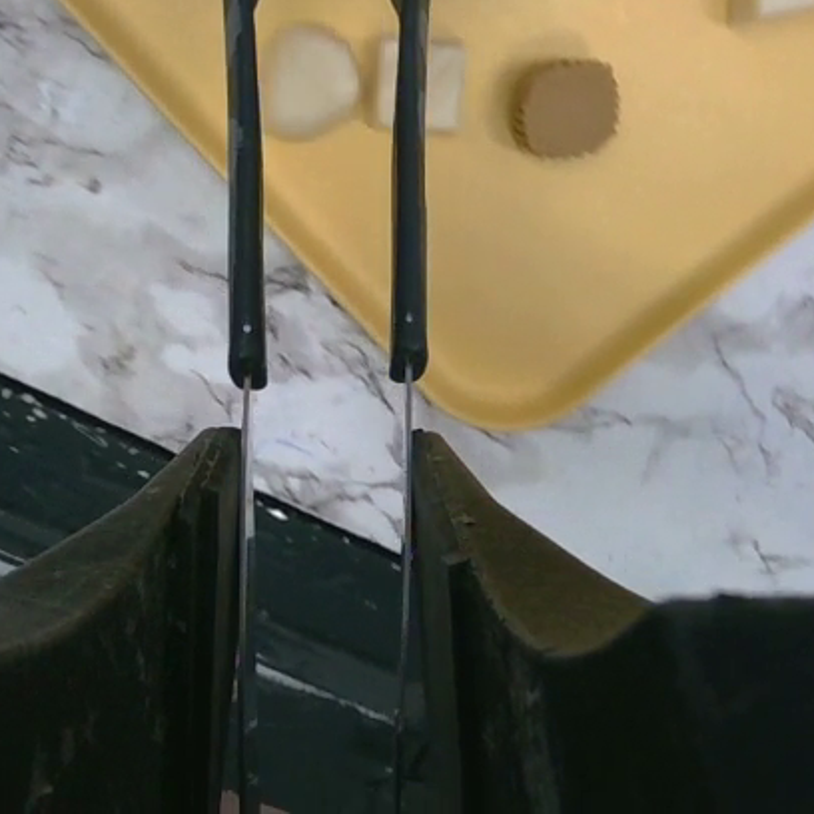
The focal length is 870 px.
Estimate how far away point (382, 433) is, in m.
0.295
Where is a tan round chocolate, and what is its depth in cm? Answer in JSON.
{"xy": [567, 90], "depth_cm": 24.0}
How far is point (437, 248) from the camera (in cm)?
27.3
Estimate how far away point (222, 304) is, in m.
0.277
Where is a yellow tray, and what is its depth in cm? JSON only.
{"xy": [591, 246], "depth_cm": 27.4}
